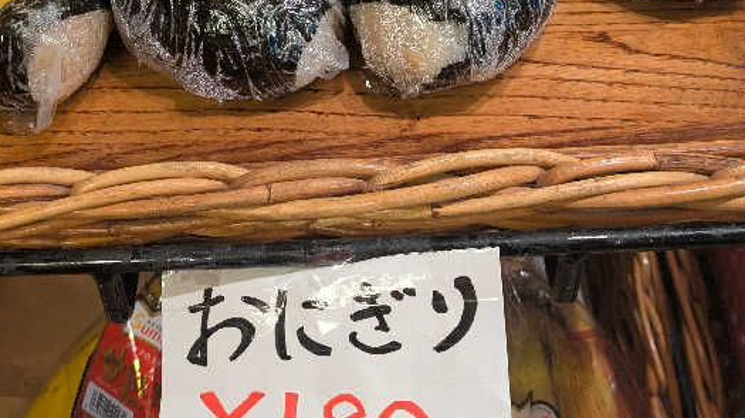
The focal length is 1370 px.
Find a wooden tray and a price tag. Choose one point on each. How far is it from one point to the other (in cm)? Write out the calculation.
Wooden tray: at (532, 102), depth ≈ 58.6 cm
Price tag: at (337, 380), depth ≈ 50.4 cm
Difference across the image ≈ 12.8 cm
Depth difference = 58.6 - 50.4 = 8.2 cm
Straight-line distance = sqrt(difference across the image^2 + depth difference^2) = sqrt(12.8^2 + 8.2^2) = 15.2 cm
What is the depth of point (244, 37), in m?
0.546
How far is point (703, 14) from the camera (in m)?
0.622
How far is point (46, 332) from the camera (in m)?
0.730
